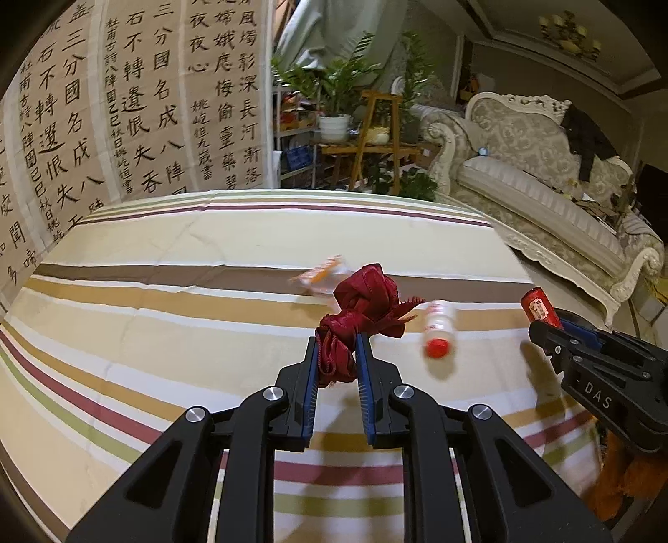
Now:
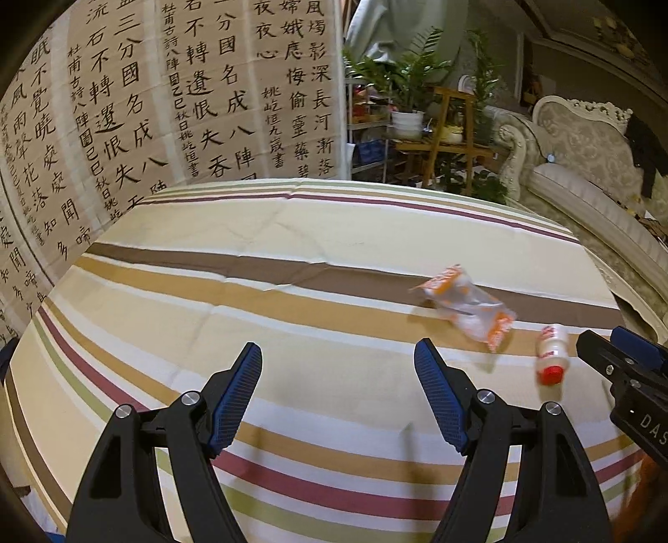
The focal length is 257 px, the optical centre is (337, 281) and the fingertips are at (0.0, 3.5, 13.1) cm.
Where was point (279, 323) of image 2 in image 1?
[186, 319]
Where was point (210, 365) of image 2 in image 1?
[135, 358]
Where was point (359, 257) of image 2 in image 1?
[254, 257]
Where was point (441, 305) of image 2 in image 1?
[316, 292]
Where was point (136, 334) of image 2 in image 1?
[79, 340]
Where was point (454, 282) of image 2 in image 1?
[331, 270]
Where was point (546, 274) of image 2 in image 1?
[446, 257]
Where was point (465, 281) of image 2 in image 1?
[344, 269]
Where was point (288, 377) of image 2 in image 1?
[191, 363]
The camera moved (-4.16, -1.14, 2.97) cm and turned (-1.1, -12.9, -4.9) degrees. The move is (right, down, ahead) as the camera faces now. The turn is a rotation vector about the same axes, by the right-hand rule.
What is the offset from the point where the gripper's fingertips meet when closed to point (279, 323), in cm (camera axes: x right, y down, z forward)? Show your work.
Same point in image 1: (186, 319)
Lens distortion: too large to triangulate
Estimated depth ≈ 17.4 cm
Right of the camera = (x − centre x) × depth ÷ focal length = (279 − 337) × 17.4 ÷ 257 = -3.9 cm
Down from the camera = (y − centre y) × depth ÷ focal length = (323 − 281) × 17.4 ÷ 257 = 2.8 cm
Offset = (right, down, depth) − fingertips = (-3.9, 2.8, 17.4) − (0.0, 3.5, 13.1) = (-3.9, -0.7, 4.3) cm
Is that point where the fingertips would close? no
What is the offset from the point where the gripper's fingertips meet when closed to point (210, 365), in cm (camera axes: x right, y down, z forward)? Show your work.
Same point in image 1: (135, 358)
Lens distortion: too large to triangulate
Estimated depth ≈ 14.9 cm
Right of the camera ≈ -8.5 cm
Down from the camera ≈ 5.6 cm
Offset = (right, down, depth) − fingertips = (-8.5, 5.6, 14.9) − (0.0, 3.5, 13.1) = (-8.5, 2.1, 1.8) cm
Is that point where the fingertips would close? no
